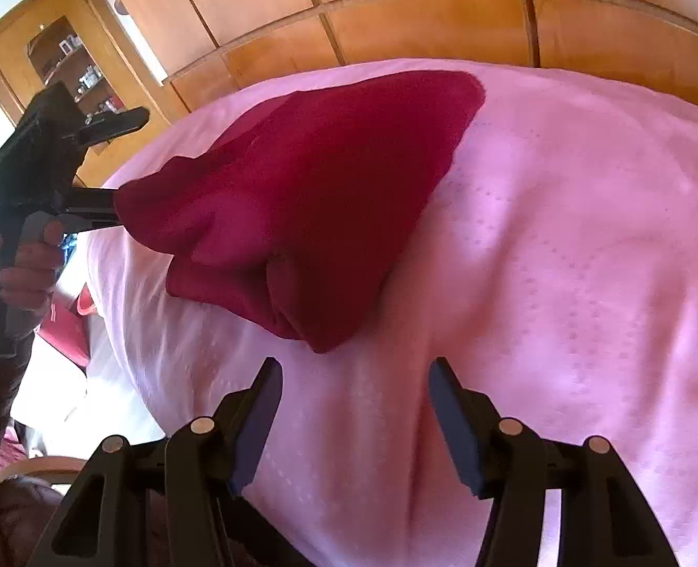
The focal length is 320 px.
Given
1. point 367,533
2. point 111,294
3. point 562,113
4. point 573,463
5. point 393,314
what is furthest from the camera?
point 111,294

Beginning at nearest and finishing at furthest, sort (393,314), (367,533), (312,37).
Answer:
1. (367,533)
2. (393,314)
3. (312,37)

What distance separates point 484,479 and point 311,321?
0.12 metres

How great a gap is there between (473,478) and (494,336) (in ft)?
0.30

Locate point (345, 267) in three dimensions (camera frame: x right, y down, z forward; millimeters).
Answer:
(-2, -9, 173)

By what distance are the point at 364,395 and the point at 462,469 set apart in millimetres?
76

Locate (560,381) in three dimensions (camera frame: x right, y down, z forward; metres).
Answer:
(0.096, 0.044, 0.118)

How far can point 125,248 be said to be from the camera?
1.111ft

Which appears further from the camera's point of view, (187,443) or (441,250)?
(441,250)

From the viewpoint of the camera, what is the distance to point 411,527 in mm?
102

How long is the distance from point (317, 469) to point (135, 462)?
8.7 cm

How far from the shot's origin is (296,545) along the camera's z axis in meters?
0.12

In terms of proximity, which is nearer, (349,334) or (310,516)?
(310,516)

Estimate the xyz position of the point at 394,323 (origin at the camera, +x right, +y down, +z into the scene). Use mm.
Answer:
(23, 21, 166)

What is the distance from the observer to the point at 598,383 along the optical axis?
109 mm

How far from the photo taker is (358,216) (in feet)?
0.58

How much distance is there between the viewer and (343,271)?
0.17m

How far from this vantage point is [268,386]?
0.10 metres

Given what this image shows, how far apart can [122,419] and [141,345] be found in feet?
3.56

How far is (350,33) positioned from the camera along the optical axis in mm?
474

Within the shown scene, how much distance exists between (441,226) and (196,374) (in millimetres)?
187

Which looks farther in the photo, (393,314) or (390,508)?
(393,314)

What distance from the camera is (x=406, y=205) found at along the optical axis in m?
0.19
